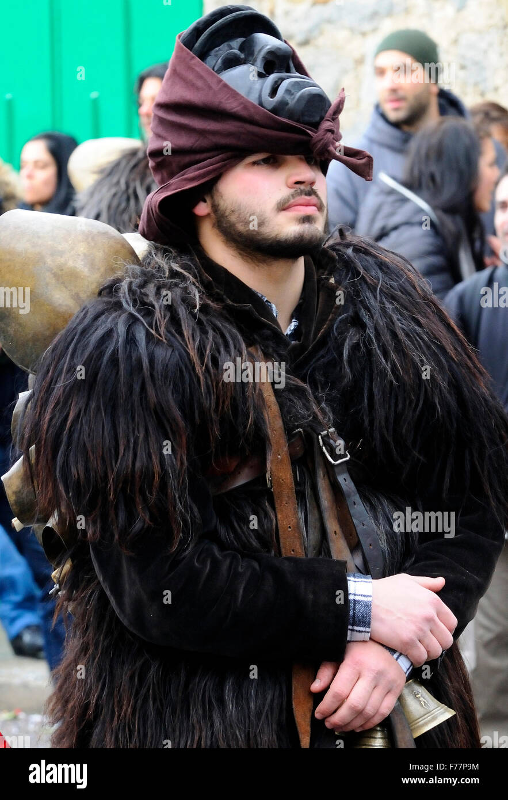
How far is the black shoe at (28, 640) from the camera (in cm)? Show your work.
Edges: (9, 642), (43, 642)
True span parallel to the image plane ≈ 15.2 cm
Span in pixels = 43 − 9 = 34 px
Focal length ≈ 1920 px
Distance from the camera = focal length × true span ÷ span in pixels = 1920 × 15.2 ÷ 34 = 858.4 cm
